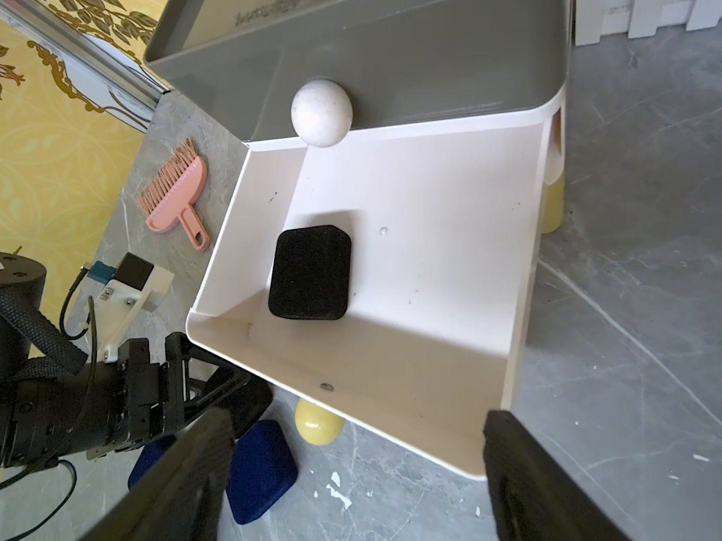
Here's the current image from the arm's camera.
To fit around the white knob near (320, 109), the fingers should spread 1.1 in.
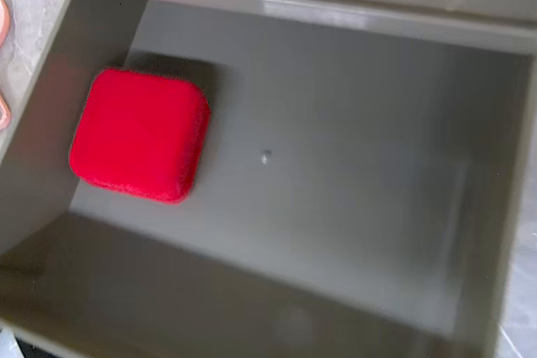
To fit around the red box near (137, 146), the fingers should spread 2.4 in.
